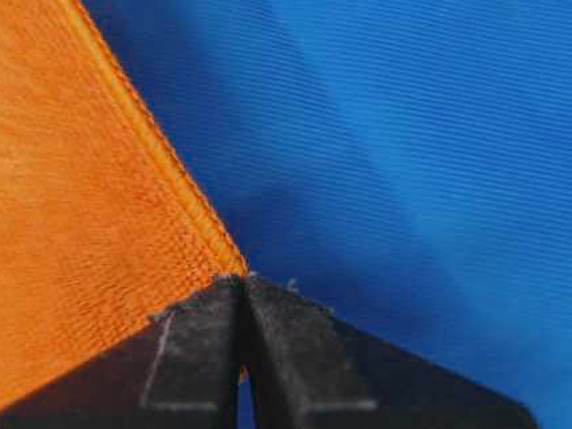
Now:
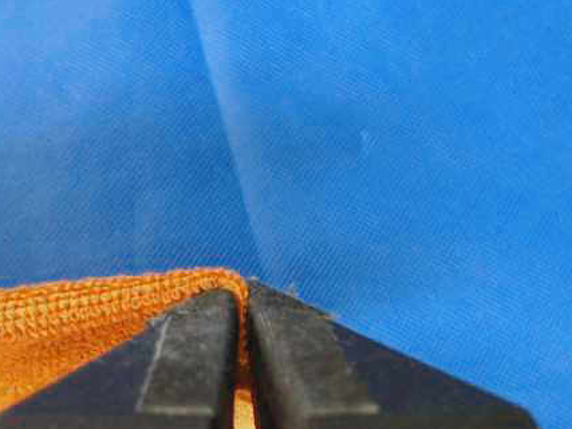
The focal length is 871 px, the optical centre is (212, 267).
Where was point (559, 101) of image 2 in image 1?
out of view
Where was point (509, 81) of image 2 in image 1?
out of view
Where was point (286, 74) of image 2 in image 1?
out of view
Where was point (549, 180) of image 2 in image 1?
out of view
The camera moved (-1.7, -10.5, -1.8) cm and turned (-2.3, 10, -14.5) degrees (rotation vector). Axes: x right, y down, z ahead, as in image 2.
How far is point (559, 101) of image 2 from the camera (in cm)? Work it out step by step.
Same point in image 1: out of view, so can't triangulate
Depth by eye ≈ 26.9 cm
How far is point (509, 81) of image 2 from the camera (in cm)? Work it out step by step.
Same point in image 1: out of view, so can't triangulate
Depth by eye ≈ 26.8 cm
